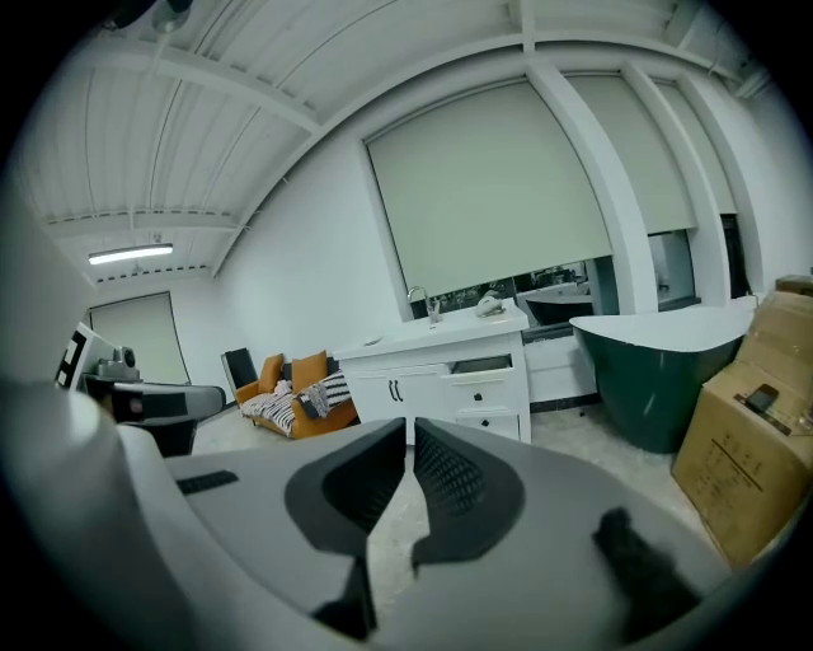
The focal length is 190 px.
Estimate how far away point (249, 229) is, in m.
2.339
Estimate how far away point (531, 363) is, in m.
1.145
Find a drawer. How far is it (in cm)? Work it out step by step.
Pixel: (487, 389)
Endpoints: (446, 391), (511, 388)
Apparent size = sqrt((511 - 446)^2 + (391 - 388)^2) = 65 px
True size ≈ 26.7 cm
Distance from the camera = focal length * true size / apparent size = 190 * 26.7 / 65 = 78.0 cm
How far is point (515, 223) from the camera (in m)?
1.196
